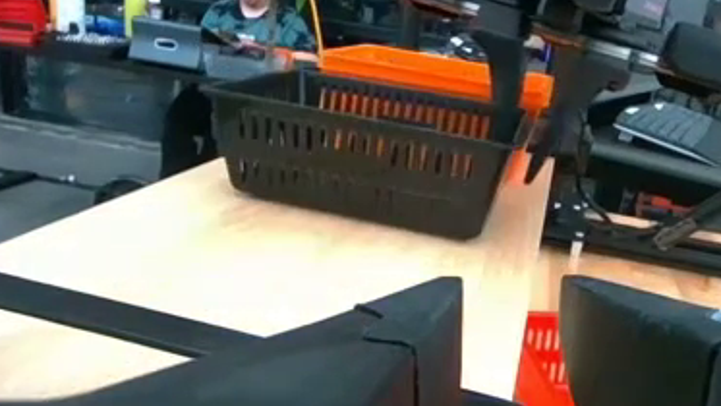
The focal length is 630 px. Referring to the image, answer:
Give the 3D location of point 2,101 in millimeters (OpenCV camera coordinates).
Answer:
(-1714, -494, 3315)

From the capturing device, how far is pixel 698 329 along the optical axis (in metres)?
0.062

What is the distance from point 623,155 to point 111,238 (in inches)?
28.93

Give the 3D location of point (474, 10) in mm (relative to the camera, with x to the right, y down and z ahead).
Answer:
(65, -110, 351)

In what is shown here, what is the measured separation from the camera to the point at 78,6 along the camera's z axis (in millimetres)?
1720

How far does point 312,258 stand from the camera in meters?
0.279

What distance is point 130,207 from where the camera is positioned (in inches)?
12.45

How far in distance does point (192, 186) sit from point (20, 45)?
1595 mm

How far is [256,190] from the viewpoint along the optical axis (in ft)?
1.130

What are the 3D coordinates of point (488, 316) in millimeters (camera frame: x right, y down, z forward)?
(49, 43, 235)

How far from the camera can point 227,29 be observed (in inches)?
74.43

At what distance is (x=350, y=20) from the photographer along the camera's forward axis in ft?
8.798

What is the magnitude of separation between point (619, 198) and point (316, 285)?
2.323 ft

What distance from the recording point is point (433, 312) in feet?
0.267

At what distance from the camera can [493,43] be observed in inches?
13.63
